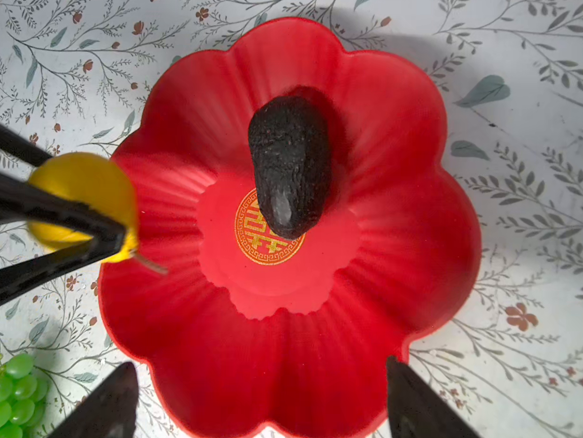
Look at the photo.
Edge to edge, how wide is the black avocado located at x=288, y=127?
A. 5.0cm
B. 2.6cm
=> A
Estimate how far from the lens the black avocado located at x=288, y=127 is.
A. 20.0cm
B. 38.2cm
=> A
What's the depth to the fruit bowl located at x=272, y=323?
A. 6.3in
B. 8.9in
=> B
